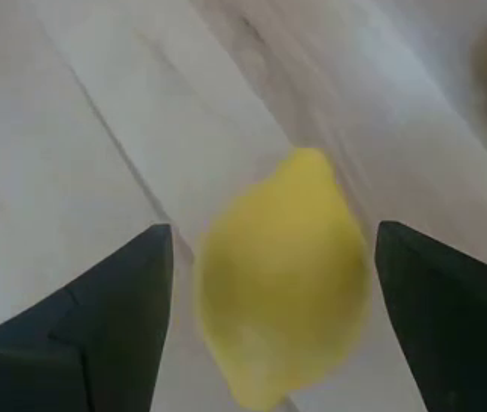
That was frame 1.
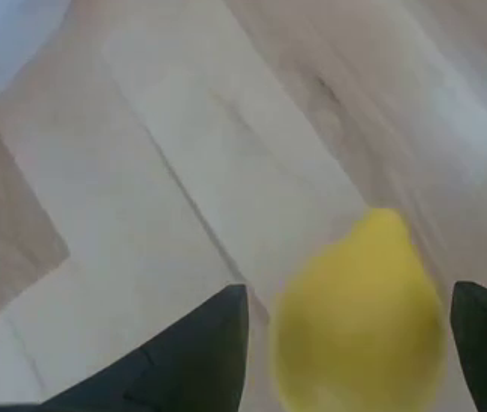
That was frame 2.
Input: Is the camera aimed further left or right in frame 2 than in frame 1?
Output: left
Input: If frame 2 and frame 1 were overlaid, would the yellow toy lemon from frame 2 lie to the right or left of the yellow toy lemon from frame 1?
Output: right
